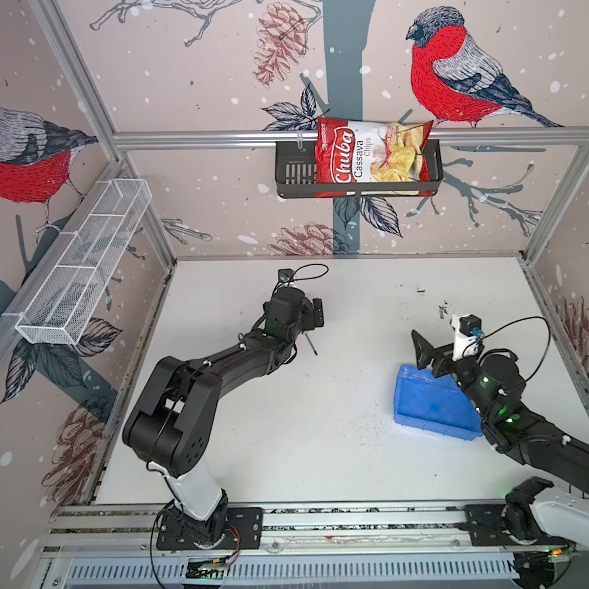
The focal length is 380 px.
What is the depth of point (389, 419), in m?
0.888
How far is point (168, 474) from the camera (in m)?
0.483
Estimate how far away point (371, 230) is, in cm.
121.7
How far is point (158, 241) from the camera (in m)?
1.191
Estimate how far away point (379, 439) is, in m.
0.863
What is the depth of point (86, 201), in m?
0.858
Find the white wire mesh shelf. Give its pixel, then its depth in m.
(58, 311), 0.709 m
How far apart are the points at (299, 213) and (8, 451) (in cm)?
85.4
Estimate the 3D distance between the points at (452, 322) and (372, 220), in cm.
56.2
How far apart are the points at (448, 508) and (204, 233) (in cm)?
100.3
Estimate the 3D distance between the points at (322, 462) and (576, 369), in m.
0.735
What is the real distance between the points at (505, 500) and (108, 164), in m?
1.159
